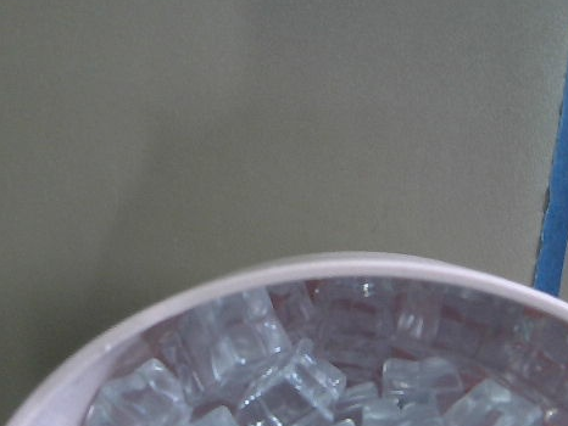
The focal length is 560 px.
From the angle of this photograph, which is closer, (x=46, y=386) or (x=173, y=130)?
(x=46, y=386)

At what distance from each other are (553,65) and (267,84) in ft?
0.344

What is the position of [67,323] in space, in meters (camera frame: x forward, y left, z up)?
(0.233, 0.088, -0.045)

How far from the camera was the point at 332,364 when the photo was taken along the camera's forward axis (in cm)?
17.6

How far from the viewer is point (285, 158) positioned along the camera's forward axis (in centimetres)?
21.5

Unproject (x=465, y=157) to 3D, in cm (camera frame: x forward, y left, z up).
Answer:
(20.9, -6.8, 2.1)

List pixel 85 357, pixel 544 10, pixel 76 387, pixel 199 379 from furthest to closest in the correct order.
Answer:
1. pixel 544 10
2. pixel 199 379
3. pixel 76 387
4. pixel 85 357

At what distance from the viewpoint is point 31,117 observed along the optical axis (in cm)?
21.9

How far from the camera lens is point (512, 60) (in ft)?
0.662

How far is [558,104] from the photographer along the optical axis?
0.203 meters

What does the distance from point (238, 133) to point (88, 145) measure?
59mm

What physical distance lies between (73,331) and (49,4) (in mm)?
129

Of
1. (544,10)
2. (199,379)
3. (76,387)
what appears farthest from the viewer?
(544,10)

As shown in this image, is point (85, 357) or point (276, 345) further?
point (276, 345)

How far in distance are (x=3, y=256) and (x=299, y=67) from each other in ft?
0.462

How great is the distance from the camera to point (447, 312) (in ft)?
0.524

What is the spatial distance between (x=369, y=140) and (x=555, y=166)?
69mm

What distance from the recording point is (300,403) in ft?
0.569

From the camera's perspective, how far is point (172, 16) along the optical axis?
20.8 centimetres

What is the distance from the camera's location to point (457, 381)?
0.170 metres

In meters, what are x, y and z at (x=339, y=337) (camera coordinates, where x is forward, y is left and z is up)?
(0.175, -0.017, -0.038)

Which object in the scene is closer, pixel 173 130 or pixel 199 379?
pixel 199 379

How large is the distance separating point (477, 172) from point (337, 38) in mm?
72
